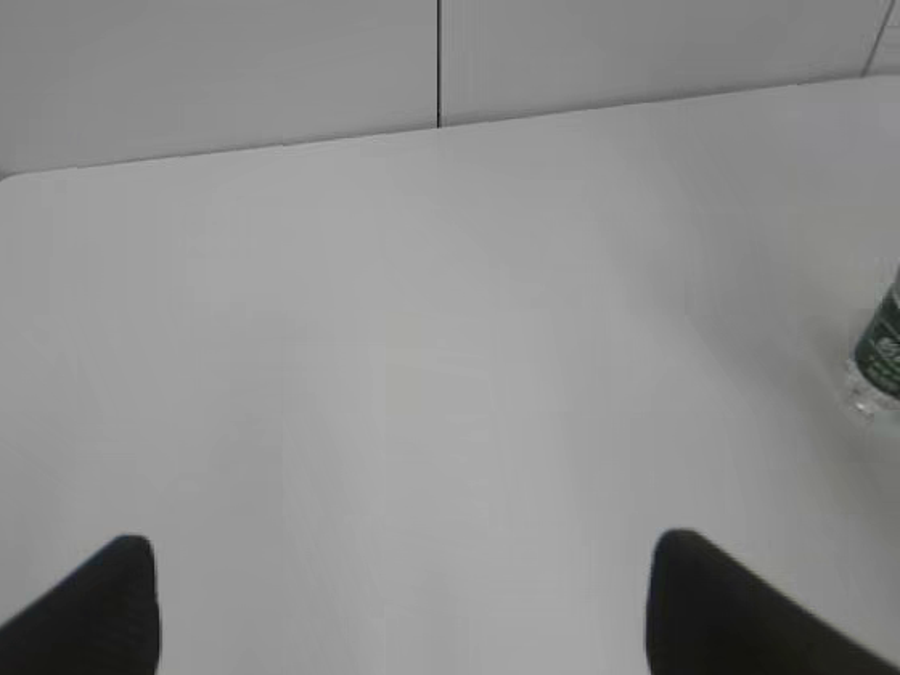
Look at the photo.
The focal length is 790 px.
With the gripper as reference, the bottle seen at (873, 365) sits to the right.
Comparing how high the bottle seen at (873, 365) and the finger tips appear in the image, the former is higher.
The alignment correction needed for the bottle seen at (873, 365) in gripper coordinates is 0.274 m to the right and 0.091 m down.
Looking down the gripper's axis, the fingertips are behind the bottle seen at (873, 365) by 0.327 m.
